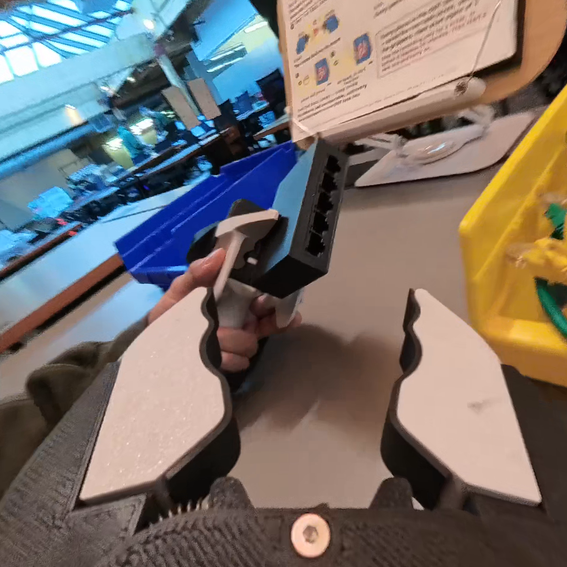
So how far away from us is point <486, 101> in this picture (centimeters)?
32.7 cm
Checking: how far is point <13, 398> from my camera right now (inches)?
12.5 in
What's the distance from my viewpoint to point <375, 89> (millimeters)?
399 mm
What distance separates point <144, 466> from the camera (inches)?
2.5 in
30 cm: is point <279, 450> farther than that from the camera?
no
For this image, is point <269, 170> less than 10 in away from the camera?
no
